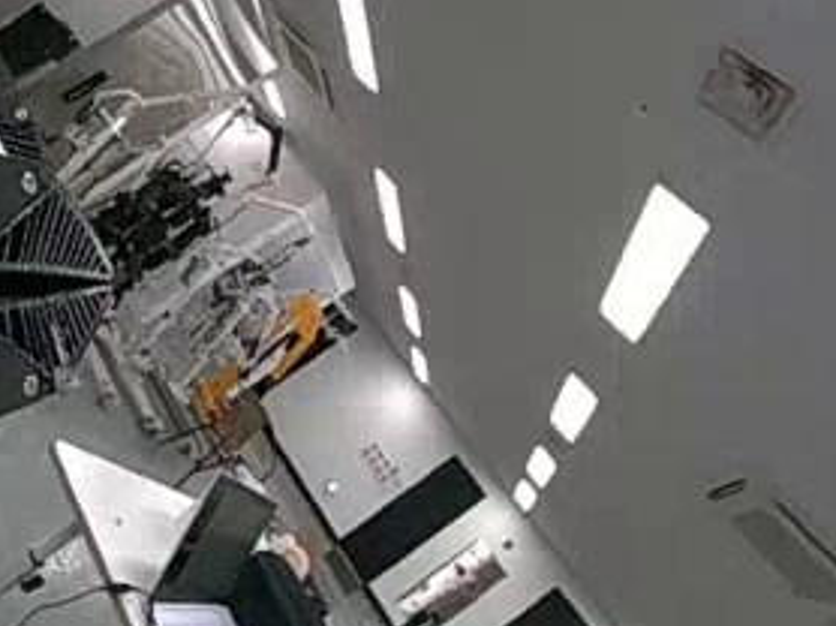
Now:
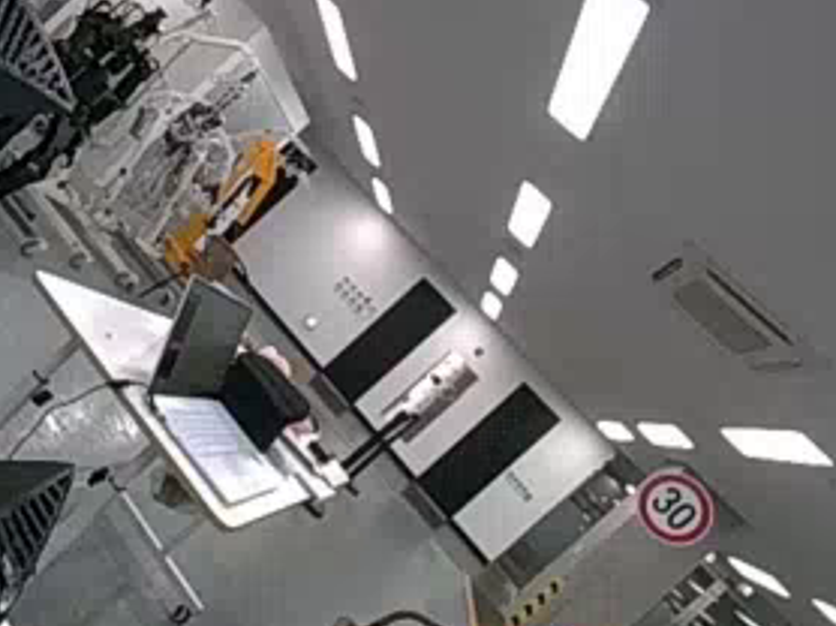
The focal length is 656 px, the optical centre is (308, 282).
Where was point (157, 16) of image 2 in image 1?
[224, 179]
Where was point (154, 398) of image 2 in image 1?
[154, 608]
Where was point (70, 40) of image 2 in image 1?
[137, 193]
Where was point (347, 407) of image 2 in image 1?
[360, 587]
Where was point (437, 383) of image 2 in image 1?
[461, 574]
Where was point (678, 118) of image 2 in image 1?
[738, 336]
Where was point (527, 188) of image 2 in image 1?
[573, 380]
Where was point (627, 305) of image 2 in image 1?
[677, 521]
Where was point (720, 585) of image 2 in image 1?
out of view
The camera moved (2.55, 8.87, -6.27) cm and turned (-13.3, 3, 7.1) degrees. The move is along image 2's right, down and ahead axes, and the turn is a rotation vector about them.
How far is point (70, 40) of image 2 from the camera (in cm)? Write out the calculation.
Same point in image 1: (137, 193)
Lens distortion: small
Corrected for the turn = (137, 193) rotated by (13.3, -3, -7.1) degrees = (68, 54)
Disparity in y = 54 - 40 = 14 px
Pixels from centre = 54 - 282 = -228 px
Depth = (focal length * move down - pixels from centre * move ahead) / disparity = (656 * 8.87 - (-228) * (-6.27)) / 14 = (5818.72 - 1429.56) / 14 = 4389.16 / 14 = 313.5 cm
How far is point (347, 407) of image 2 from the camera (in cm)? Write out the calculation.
Same point in image 1: (360, 587)
Lens distortion: small
Corrected for the turn = (360, 587) rotated by (13.3, -3, -7.1) degrees = (348, 411)
Disparity in y = 411 - 407 = 4 px, too small to triangulate
Depth by eye ≈ 799.5 cm
